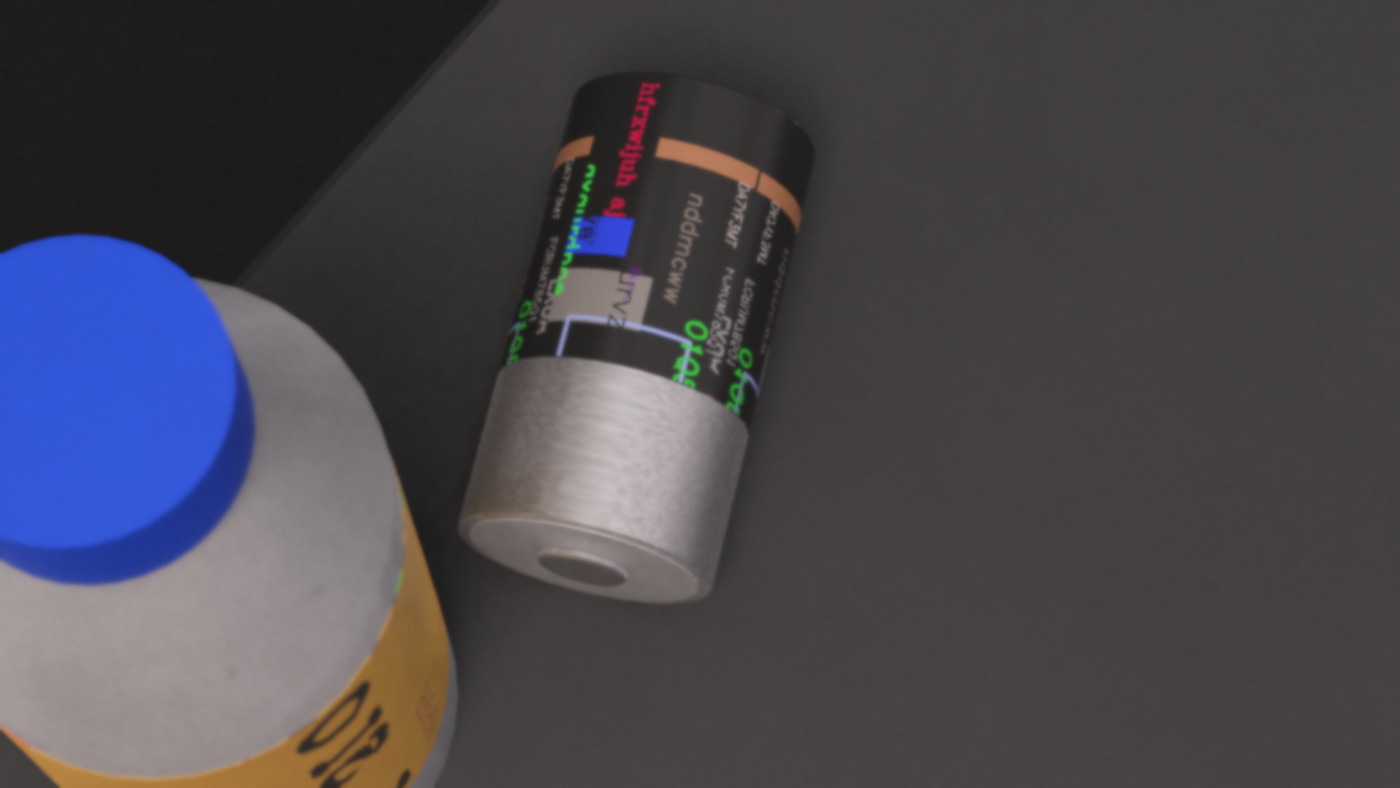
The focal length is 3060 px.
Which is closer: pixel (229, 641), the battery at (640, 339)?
pixel (229, 641)
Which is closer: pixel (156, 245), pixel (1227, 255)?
pixel (1227, 255)
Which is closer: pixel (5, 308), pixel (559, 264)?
pixel (5, 308)
